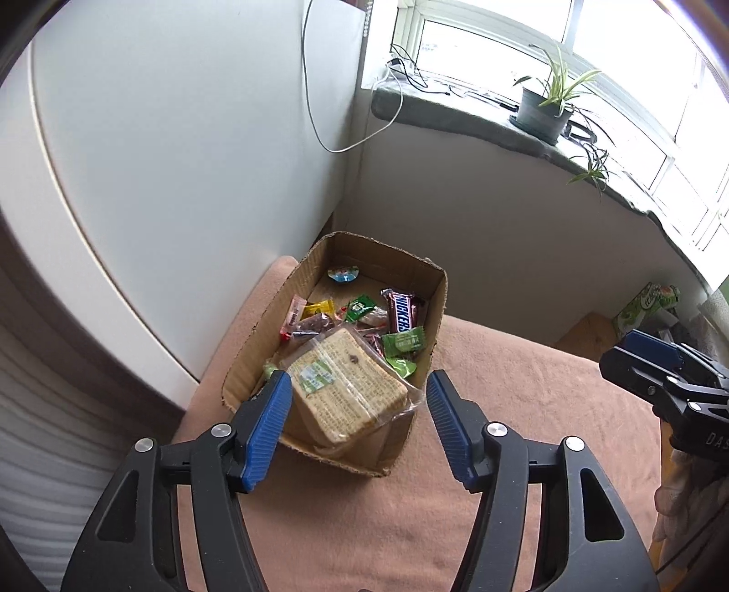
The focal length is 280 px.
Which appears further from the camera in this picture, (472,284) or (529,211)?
(472,284)

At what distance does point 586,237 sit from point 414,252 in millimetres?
545

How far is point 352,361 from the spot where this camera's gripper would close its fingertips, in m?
0.130

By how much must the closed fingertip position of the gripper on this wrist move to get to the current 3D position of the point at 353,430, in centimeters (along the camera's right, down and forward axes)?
(-0.5, 6.9, 8.2)

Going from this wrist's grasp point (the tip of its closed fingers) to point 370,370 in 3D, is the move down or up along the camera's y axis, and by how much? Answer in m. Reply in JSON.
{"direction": "down", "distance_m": 0.026}

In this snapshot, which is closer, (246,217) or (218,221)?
(218,221)

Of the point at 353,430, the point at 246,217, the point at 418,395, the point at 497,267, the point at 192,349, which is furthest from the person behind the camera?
the point at 497,267

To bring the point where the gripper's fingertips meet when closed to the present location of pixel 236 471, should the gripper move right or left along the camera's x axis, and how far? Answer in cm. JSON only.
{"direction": "left", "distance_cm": 3.3}

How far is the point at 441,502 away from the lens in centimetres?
23.4

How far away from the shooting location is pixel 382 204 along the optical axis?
0.744 metres

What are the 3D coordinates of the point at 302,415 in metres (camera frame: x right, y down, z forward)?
(-0.051, 0.100, 0.232)

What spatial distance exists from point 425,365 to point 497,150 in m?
0.552

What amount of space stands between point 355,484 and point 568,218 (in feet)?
2.573

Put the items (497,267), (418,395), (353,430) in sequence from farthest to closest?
(497,267) → (418,395) → (353,430)

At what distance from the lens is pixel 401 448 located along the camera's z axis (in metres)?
0.215

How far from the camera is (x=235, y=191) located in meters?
0.269

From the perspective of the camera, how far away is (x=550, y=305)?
2.743 feet

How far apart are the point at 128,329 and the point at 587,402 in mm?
577

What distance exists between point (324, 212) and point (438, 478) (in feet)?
1.908

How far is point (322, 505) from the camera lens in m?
0.222

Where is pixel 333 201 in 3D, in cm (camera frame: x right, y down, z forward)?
(-6.6, -25.5, 67.2)

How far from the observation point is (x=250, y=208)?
31.3 centimetres

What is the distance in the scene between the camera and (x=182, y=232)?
208 mm

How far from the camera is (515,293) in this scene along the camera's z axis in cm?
84.4

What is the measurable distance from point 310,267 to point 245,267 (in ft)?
0.288

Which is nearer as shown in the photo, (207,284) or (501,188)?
(207,284)

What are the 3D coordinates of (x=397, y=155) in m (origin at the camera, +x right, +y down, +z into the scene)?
(0.092, -0.363, 0.621)
